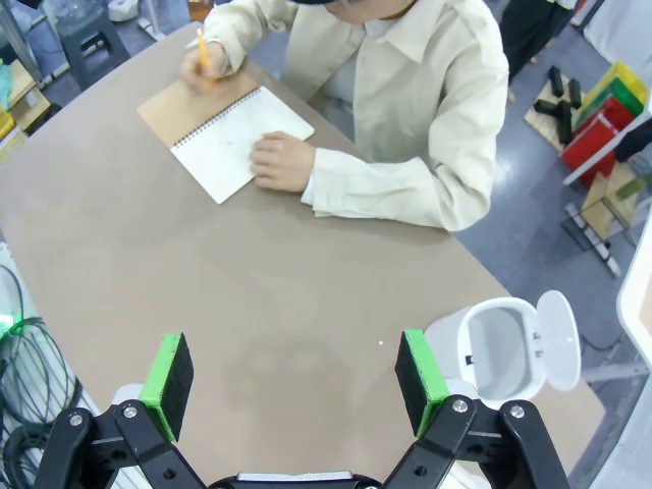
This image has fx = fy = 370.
- Give me the range from the camera to the spot at 124,285. [centimeters] Round it.
- Approximately 51 cm.
- How much is the distance from the spot at 398,307 to the spot at 634,153 (centimeters)? Round it.
- Somewhere around 134 cm.
- The spot at 399,227 closer than 30 cm to the lens?
- No
